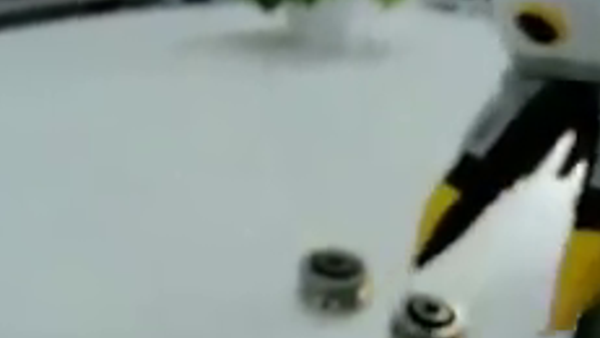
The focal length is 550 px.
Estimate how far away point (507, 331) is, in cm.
30.7
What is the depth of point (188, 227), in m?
0.395
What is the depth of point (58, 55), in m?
0.884
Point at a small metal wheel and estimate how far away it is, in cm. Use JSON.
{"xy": [333, 284], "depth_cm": 31.2}
